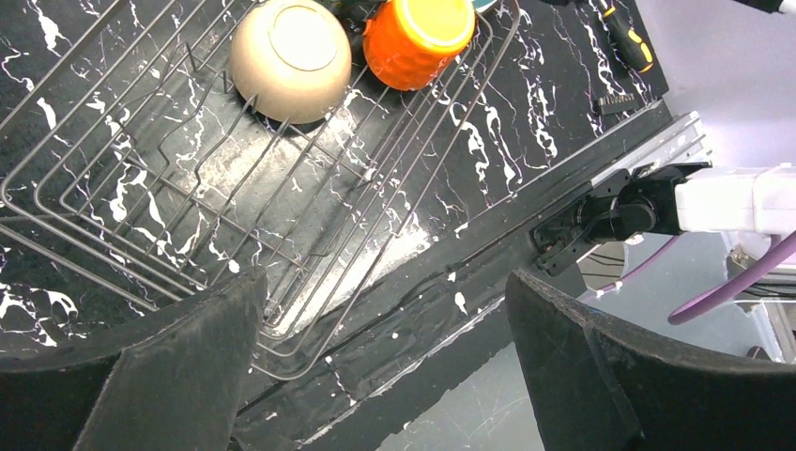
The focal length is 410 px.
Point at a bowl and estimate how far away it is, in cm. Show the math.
Position in the image: (291, 47)
Edge pixels: (229, 62), (350, 62)
Size in the image = 350 - 229 = 121 px
Physical size: about 10.6 cm
Distance from the camera = focal length * physical size / size in the image = 410 * 10.6 / 121 = 35.9 cm
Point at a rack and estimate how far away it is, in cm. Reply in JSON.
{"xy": [189, 192], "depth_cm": 38.2}
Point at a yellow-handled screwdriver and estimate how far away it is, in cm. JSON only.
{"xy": [634, 49], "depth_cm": 57.7}
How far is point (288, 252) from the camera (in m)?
0.41
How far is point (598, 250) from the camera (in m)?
0.57
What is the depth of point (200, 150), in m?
0.39
